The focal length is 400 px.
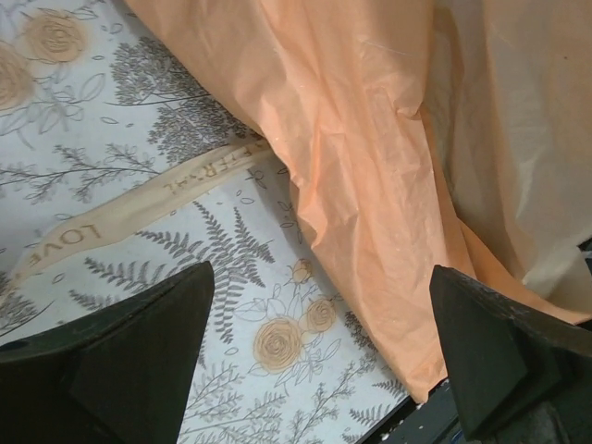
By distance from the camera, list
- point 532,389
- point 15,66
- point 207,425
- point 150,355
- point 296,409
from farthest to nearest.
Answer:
point 296,409, point 207,425, point 15,66, point 150,355, point 532,389

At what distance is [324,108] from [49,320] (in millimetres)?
198

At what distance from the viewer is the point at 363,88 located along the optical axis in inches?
10.76

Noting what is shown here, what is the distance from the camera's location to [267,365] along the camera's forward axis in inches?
11.47

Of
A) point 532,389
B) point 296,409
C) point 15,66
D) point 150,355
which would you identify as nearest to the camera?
point 532,389

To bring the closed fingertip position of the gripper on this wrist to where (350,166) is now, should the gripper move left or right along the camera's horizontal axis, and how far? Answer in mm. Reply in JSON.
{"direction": "right", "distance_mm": 26}

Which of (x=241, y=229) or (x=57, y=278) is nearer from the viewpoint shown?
(x=57, y=278)

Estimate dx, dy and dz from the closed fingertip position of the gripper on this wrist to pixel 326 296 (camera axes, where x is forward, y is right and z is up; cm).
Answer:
(16.7, 1.5, -3.9)

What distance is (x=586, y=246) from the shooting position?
0.923 ft

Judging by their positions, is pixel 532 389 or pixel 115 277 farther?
pixel 115 277

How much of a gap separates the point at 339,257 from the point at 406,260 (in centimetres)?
5.4

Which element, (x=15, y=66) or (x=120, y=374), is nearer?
(x=120, y=374)

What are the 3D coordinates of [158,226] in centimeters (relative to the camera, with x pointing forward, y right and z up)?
(26.0, -8.7, -0.3)

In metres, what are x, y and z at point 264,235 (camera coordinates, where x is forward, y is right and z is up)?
(0.293, -0.023, -0.010)

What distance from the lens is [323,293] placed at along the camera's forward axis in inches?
12.42

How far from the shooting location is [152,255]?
25.8 cm

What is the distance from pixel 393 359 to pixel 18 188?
0.27m

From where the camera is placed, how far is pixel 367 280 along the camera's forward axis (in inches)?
11.32

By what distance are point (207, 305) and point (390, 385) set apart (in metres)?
0.26

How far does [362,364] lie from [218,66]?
0.830 feet

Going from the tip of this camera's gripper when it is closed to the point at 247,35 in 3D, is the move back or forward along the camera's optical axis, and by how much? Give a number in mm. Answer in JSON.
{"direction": "forward", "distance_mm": 60}

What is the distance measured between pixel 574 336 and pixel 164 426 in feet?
0.34

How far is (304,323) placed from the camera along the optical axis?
307mm

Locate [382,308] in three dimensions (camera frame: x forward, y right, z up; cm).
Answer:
(29.6, 6.6, -6.5)

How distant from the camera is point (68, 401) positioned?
70 millimetres

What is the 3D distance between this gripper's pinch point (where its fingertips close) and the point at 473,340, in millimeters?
60

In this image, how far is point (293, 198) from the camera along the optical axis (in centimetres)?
26.1
